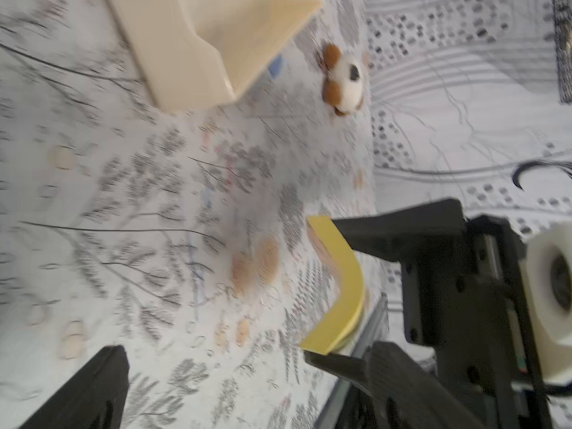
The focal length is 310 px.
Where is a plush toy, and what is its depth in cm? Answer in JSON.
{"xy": [344, 85], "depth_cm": 40.3}
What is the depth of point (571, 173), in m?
0.574
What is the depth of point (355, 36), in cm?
57.5
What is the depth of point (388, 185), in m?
0.735
